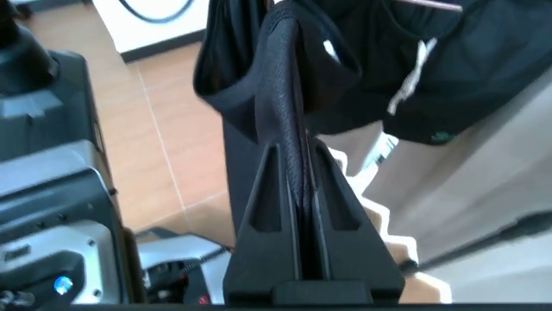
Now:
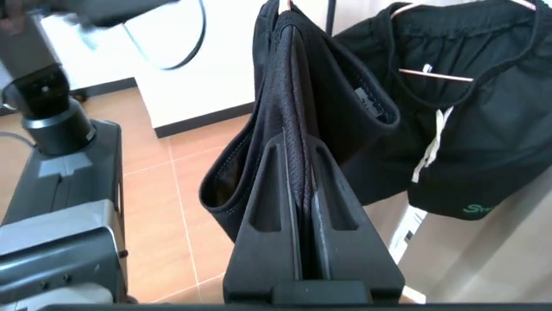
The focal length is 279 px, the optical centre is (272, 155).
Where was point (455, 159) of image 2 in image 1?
[431, 90]
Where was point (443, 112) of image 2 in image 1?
[426, 44]
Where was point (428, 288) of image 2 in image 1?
[392, 204]
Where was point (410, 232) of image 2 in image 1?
[381, 156]
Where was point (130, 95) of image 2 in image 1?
[85, 12]
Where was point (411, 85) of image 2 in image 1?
[398, 12]
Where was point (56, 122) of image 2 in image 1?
[9, 57]
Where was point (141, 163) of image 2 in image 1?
[110, 93]
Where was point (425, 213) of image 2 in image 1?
[398, 140]
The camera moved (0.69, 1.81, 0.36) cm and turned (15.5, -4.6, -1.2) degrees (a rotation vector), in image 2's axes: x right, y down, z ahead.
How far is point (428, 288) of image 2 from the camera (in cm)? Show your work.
Match in image 1: (392, 204)
Lens distortion: small
With the camera's turn undone = (392, 204) rotated by (-15.5, 4.6, 1.2) degrees = (431, 295)
Shift in y = 295 - 288 = 7 px, too small to triangulate
Depth by eye: about 103.5 cm
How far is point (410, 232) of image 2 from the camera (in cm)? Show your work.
Match in image 1: (381, 156)
Lens distortion: small
With the camera's turn undone = (381, 156) rotated by (-15.5, 4.6, 1.2) degrees = (412, 238)
Shift in y = 238 - 232 = 6 px, too small to triangulate
Depth by eye: about 93.7 cm
